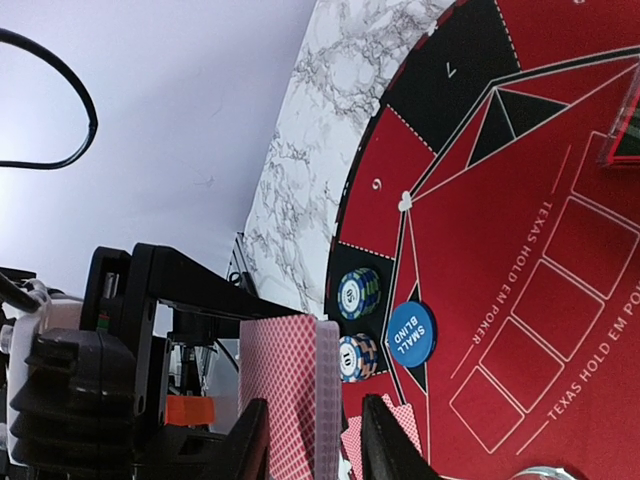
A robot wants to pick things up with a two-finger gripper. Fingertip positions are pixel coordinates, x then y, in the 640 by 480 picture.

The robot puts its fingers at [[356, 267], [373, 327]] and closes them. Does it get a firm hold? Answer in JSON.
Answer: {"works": true}

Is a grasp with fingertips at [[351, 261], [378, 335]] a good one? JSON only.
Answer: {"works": true}

